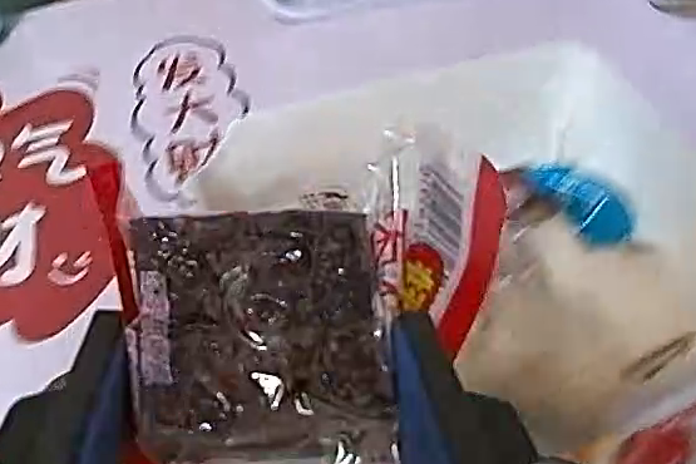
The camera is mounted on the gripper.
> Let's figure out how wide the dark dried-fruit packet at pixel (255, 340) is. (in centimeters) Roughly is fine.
4cm
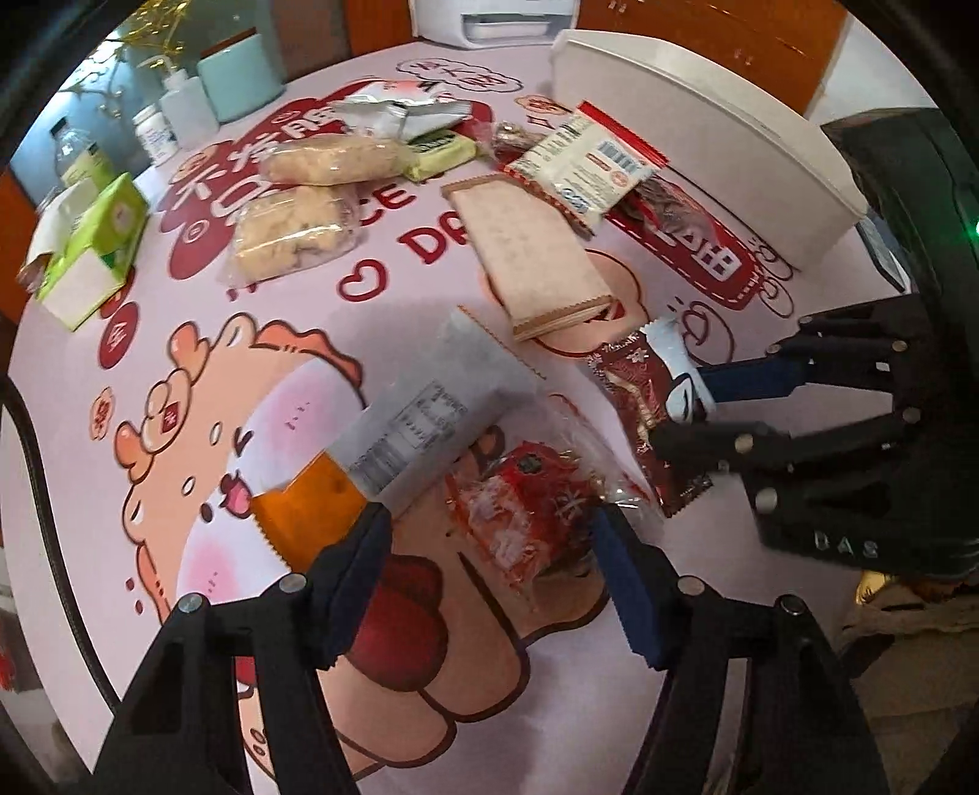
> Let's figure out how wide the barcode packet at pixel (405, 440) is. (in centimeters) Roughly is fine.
4cm
